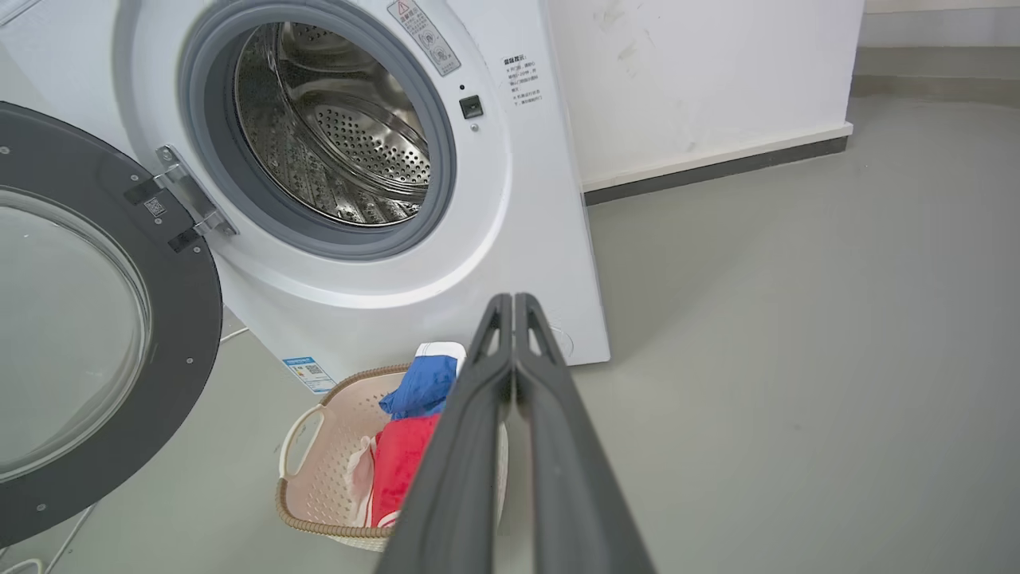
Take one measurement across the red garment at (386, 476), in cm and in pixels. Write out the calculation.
Actual size ~ 13.9 cm
Opposite edges: (371, 514), (411, 418)
Size in pixels = sqrt((411 - 371)**2 + (514 - 418)**2) = 104 px
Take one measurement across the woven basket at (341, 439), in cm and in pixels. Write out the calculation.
Actual size ~ 23.6 cm
Opposite edges: (332, 538), (347, 378)
Size in pixels = sqrt((347 - 332)**2 + (538 - 378)**2) = 161 px
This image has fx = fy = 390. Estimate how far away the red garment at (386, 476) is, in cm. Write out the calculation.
Distance = focal length * actual size / size in pixels = 390 * 13.9 / 104 = 52.1 cm
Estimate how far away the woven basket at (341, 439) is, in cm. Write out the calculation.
Distance = focal length * actual size / size in pixels = 390 * 23.6 / 161 = 57.2 cm
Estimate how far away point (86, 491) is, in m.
0.440
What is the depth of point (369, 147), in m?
0.867
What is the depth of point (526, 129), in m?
0.433
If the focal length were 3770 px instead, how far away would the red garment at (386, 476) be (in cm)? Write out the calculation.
Distance = focal length * actual size / size in pixels = 3770 * 13.9 / 104 = 503.9 cm
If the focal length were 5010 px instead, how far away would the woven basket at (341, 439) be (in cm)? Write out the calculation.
Distance = focal length * actual size / size in pixels = 5010 * 23.6 / 161 = 734.4 cm
